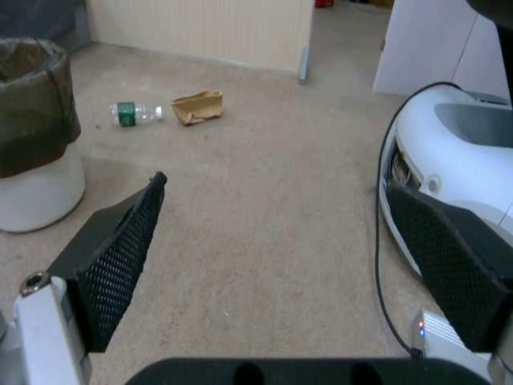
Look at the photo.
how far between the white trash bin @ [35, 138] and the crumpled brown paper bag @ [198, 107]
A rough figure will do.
54 centimeters

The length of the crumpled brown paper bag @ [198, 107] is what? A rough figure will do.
19 centimeters

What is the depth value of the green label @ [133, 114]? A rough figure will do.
91 centimeters

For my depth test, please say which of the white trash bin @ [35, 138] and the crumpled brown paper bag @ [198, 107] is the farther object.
The crumpled brown paper bag

